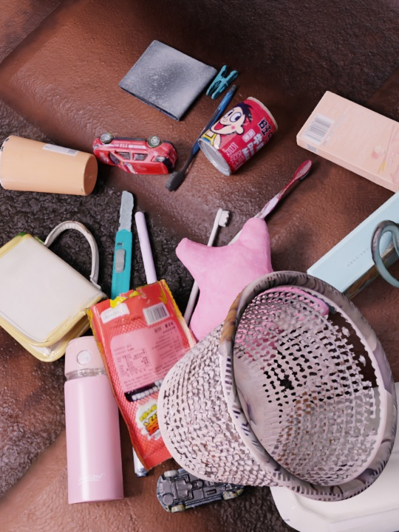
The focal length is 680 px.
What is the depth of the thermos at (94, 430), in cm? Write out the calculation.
Edge pixels: (87, 336), (96, 501)
Physical size across the line of sight ≈ 20.5 cm
Size in pixels = √((96 - 87)² + (501 - 336)²) = 165 px
Distance from the camera = focal length · physical size / size in pixels = 680 · 20.5 / 165 = 84.5 cm
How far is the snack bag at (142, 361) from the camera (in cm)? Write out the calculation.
Edge pixels: (117, 297), (170, 457)
Physical size across the line of sight ≈ 20.5 cm
Size in pixels = √((170 - 117)² + (457 - 297)²) = 169 px
Distance from the camera = focal length · physical size / size in pixels = 680 · 20.5 / 169 = 82.5 cm
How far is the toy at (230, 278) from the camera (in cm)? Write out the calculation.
Edge pixels: (184, 238), (203, 340)
Physical size across the line of sight ≈ 12.9 cm
Size in pixels = √((203 - 184)² + (340 - 238)²) = 104 px
Distance from the camera = focal length · physical size / size in pixels = 680 · 12.9 / 104 = 84.3 cm
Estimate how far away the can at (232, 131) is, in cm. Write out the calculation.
Edge pixels: (209, 161), (267, 108)
Physical size across the line of sight ≈ 10.7 cm
Size in pixels = √((267 - 209)² + (161 - 108)²) = 79 px
Distance from the camera = focal length · physical size / size in pixels = 680 · 10.7 / 79 = 92.1 cm
